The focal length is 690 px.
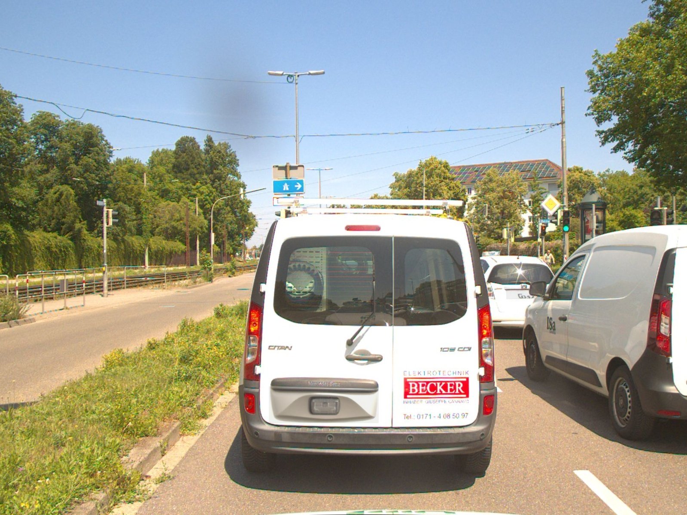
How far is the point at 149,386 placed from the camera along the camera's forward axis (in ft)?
22.9

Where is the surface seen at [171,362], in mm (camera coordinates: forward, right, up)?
(8654, -2126, -1236)

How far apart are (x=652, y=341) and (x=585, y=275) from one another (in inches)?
68.1

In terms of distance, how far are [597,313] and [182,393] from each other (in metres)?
4.01

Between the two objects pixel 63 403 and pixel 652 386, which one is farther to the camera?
pixel 63 403

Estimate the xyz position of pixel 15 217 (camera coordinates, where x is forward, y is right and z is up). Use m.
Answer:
(51.85, -24.14, 2.83)

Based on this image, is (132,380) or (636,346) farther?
(132,380)

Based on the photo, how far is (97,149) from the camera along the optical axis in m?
66.3

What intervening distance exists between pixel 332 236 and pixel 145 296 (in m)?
24.4

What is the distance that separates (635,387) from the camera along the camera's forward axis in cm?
584

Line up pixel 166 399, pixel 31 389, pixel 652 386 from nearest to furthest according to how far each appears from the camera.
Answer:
pixel 652 386 → pixel 166 399 → pixel 31 389

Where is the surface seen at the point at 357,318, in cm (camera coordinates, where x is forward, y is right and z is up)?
(428, 9, -36)

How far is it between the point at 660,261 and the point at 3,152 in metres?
43.4

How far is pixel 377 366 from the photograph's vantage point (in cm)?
438

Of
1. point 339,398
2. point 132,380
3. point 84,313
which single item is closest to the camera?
point 339,398

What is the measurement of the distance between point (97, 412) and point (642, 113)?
41.3 meters

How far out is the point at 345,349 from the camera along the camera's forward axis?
4407mm

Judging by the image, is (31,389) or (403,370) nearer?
(403,370)

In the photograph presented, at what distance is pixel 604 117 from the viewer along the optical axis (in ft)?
132

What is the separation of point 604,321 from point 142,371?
490cm

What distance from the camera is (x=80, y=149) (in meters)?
66.8

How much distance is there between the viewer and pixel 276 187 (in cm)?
2626

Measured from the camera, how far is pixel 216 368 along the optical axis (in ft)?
26.2
